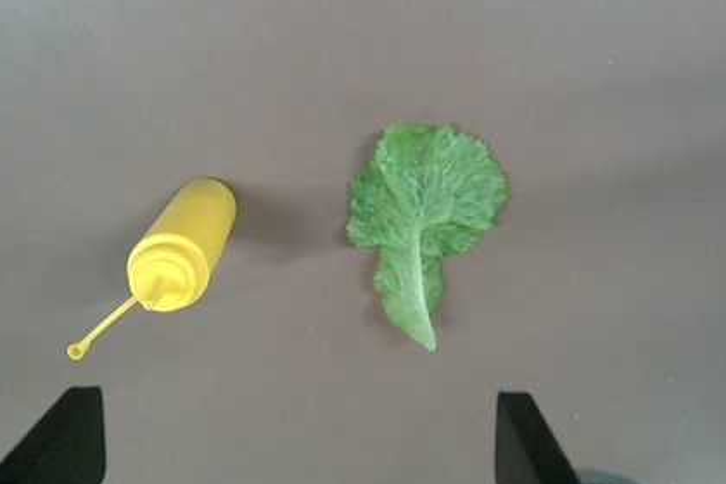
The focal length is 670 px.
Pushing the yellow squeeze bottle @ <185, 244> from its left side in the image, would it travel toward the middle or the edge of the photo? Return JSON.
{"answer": "the middle"}
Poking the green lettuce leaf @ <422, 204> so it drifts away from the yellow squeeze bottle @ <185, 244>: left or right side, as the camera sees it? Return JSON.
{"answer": "left"}
